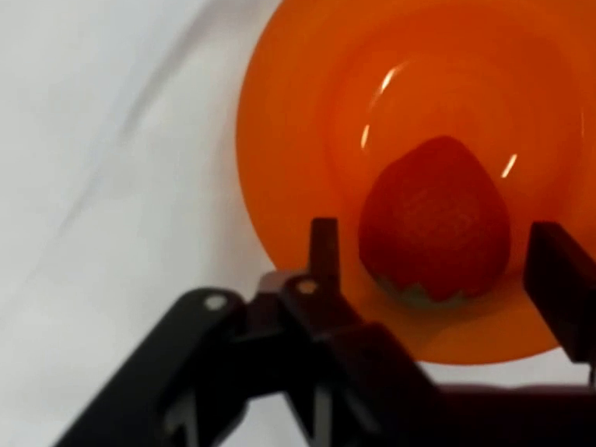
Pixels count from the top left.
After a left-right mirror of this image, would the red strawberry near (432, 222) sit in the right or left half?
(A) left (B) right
A
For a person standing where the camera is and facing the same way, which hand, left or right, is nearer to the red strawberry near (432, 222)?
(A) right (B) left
A
